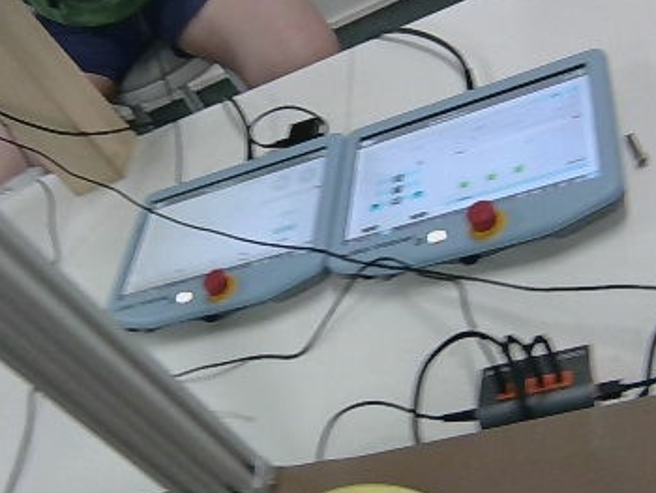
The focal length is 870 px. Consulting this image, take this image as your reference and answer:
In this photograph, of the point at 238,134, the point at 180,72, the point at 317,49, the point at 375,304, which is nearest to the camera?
the point at 375,304

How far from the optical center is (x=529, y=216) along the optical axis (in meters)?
0.793

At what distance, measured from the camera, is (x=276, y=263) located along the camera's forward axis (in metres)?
0.927

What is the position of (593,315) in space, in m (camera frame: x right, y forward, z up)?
(0.222, 0.732, -0.058)

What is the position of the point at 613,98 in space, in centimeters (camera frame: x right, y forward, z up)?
(28.8, 88.0, 14.9)

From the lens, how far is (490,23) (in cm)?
106.7

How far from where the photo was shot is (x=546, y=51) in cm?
98.0

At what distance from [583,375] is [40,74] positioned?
83.4 cm

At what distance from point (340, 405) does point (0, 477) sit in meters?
0.430

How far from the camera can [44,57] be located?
116.5 centimetres

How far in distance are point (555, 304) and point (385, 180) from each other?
0.251 metres

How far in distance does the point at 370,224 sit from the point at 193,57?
0.733 m

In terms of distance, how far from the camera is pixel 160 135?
4.266ft

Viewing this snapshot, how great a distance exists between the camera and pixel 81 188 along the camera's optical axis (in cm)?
128.4

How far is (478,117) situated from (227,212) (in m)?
0.314

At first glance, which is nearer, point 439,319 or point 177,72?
point 439,319

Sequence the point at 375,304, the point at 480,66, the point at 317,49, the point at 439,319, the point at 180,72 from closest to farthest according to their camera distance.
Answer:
the point at 439,319 < the point at 375,304 < the point at 480,66 < the point at 317,49 < the point at 180,72

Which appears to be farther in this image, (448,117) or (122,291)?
(122,291)

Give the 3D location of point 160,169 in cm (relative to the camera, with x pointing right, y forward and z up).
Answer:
(-24.0, 123.3, 11.0)

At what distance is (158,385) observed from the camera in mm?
540

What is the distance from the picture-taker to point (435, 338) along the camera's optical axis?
31.41 inches

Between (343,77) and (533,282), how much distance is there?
0.478 m

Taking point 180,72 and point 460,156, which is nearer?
point 460,156
